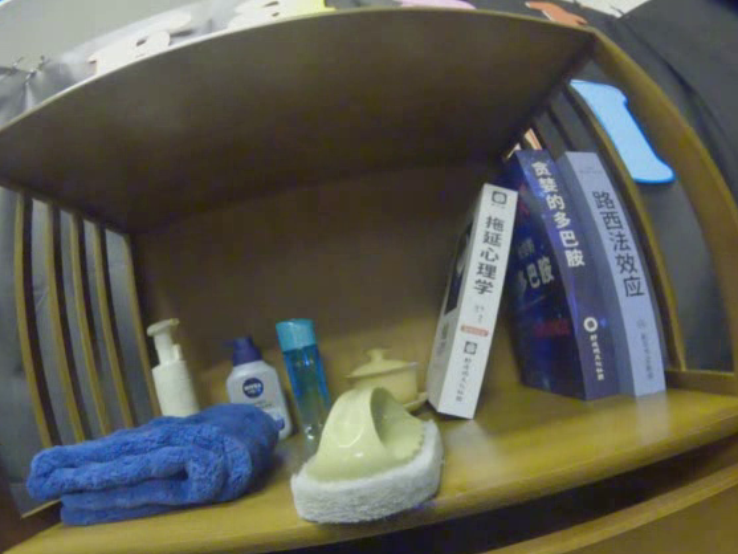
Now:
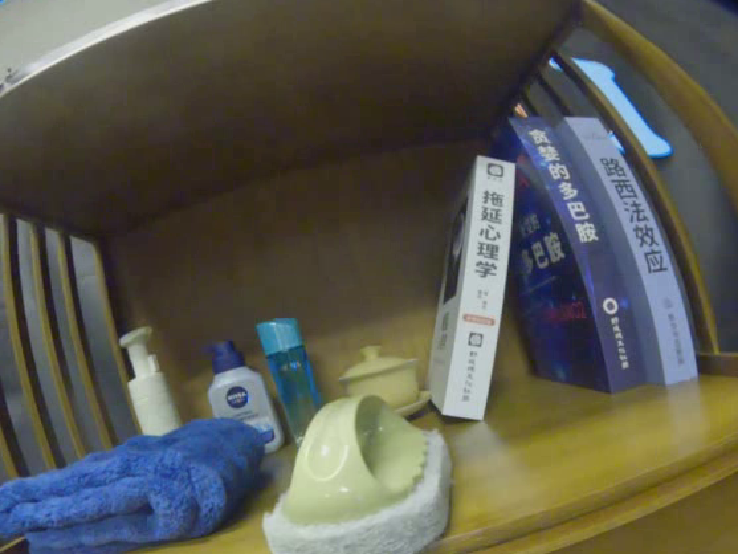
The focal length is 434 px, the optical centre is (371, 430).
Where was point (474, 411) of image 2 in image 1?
[466, 410]
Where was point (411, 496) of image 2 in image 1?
[411, 462]
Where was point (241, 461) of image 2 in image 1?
[263, 441]
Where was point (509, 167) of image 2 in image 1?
[511, 195]
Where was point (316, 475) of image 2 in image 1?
[339, 442]
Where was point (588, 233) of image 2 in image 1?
[576, 259]
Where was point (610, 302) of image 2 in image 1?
[590, 321]
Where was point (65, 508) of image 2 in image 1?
[106, 472]
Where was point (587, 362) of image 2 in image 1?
[567, 373]
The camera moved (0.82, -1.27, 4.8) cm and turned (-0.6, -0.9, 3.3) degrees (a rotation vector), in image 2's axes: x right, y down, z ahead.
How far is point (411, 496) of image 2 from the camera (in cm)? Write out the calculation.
Same point in image 1: (411, 462)
Lens distortion: too large to triangulate
Estimated depth ≈ 15.3 cm
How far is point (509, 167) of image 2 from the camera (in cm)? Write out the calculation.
Same point in image 1: (511, 195)
Lens distortion: too large to triangulate
Estimated depth ≈ 27.9 cm
